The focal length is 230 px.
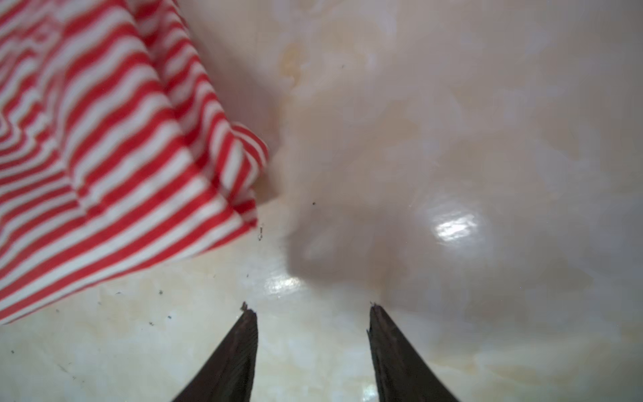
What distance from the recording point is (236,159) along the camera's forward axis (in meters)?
0.085

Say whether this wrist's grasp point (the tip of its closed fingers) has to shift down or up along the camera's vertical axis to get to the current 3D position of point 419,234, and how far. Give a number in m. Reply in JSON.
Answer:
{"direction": "up", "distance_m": 0.034}

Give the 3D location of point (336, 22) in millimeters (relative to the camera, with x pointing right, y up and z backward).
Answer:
(9, 61, -87)

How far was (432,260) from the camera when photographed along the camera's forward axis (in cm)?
9.4

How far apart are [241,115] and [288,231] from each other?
55mm

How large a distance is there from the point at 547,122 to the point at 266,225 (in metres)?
0.114

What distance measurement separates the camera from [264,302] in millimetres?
119

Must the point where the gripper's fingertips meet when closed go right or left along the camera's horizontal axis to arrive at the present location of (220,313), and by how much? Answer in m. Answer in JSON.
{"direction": "left", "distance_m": 0.052}

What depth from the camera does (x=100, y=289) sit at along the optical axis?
0.150 metres

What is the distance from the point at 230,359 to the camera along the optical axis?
0.220 feet

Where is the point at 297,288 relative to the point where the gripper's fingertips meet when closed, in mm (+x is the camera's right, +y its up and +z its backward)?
(-6, 5, -18)

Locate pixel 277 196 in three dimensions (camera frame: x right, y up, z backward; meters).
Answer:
(-0.017, -0.002, -0.106)

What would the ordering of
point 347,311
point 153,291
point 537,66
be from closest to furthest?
point 537,66 → point 347,311 → point 153,291

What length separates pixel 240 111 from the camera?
103 millimetres

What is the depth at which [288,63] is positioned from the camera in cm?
9.4

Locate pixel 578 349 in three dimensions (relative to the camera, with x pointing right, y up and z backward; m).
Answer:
(0.102, -0.057, -0.086)

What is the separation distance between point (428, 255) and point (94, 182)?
13.9 centimetres

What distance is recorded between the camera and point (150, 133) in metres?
0.086

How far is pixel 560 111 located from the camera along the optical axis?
2.95 inches

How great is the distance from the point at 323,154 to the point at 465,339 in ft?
0.315

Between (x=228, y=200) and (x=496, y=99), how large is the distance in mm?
103

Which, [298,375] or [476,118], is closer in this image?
[476,118]

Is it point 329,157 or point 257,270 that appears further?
point 257,270

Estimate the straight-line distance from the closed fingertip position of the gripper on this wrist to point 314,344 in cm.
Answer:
3.2

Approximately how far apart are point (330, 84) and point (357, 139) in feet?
0.077

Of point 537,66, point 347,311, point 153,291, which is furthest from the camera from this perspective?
point 153,291
